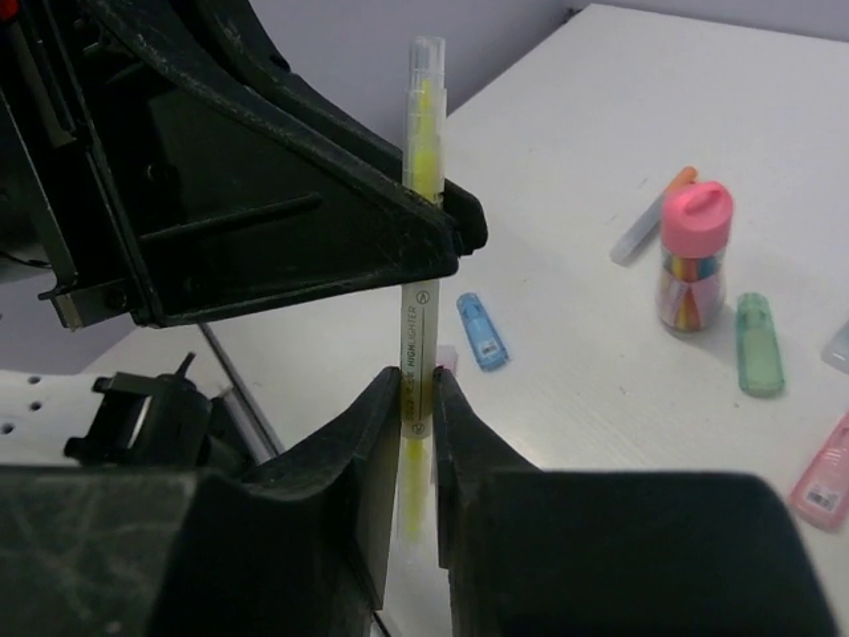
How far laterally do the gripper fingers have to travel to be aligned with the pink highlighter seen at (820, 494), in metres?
0.237 metres to the right.
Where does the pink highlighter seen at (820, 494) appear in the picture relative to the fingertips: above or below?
The pink highlighter seen at (820, 494) appears below the fingertips in the picture.
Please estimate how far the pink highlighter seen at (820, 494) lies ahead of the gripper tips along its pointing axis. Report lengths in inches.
Still 1.5 inches.
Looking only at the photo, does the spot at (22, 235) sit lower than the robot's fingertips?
No.
